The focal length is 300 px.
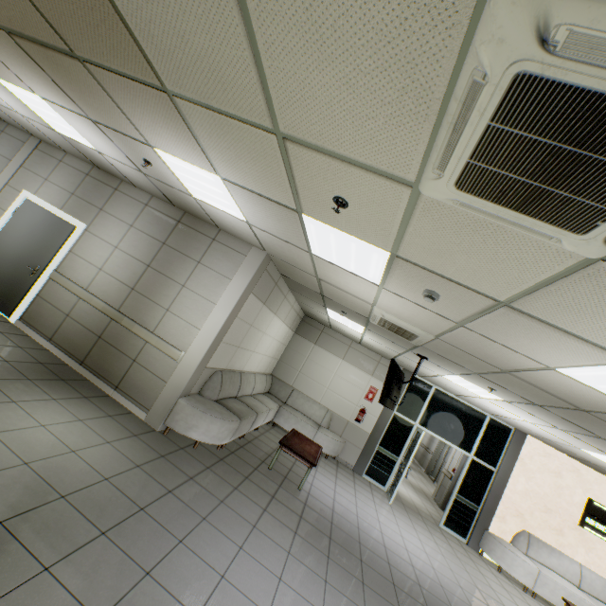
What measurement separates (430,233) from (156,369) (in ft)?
15.0

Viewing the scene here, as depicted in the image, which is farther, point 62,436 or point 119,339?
point 119,339

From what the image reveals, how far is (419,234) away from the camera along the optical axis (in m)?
2.27

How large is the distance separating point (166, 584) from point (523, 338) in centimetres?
378

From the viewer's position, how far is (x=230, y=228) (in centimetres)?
498

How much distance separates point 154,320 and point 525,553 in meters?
10.1

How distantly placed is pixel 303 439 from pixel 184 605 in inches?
175

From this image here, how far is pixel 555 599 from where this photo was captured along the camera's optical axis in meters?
6.66

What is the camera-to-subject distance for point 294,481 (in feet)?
18.6

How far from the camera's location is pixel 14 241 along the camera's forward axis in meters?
5.96

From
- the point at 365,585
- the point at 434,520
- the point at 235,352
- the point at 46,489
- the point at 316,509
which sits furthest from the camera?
the point at 434,520

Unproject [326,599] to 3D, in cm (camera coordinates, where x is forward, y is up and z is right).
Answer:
(320, -313, 24)

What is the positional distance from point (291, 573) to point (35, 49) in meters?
5.81

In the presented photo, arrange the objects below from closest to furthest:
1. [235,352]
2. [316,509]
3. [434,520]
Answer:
[316,509], [235,352], [434,520]

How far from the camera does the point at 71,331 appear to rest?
5.31 metres

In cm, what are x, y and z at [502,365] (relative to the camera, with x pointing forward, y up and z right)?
(403, -82, 265)

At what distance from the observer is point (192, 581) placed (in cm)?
254

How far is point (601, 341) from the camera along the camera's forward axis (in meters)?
2.29

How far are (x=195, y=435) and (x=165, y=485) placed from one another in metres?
1.17

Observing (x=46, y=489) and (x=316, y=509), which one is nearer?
(x=46, y=489)

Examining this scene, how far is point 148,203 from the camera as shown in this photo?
5.78m

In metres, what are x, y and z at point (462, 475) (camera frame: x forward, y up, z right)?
(8.30, -4.73, 4.37)

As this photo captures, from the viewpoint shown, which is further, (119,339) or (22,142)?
(22,142)
